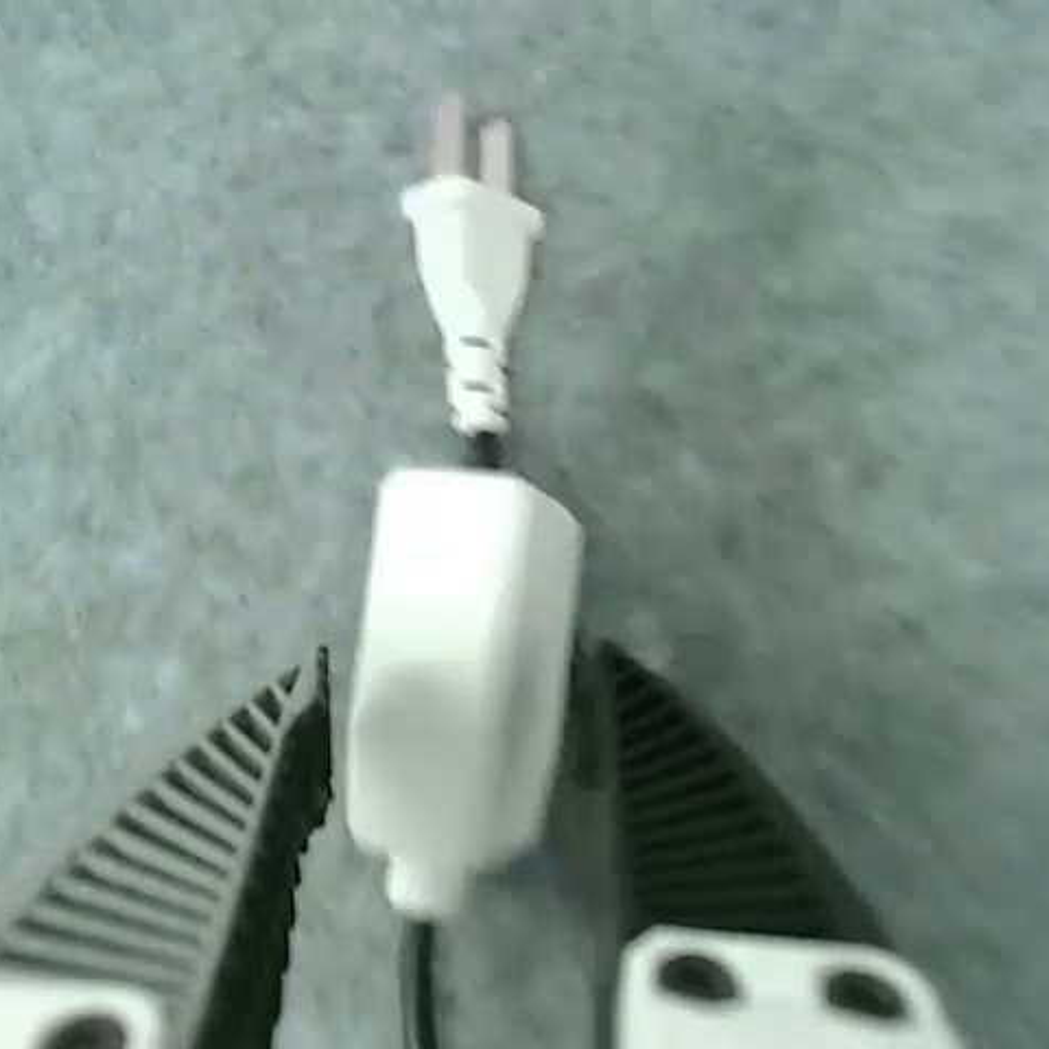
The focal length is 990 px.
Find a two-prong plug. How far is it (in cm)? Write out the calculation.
Location: (473, 230)
Endpoints: (446, 98), (509, 368)
Apparent span = sqrt((509 - 446)^2 + (368 - 98)^2) = 277 px
Real span: about 5.1 cm
Depth = focal length * real span / apparent span = 990 * 5.1 / 277 = 18.2 cm
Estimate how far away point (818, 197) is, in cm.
16.7
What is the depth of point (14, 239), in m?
0.20
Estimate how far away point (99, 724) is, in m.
0.17
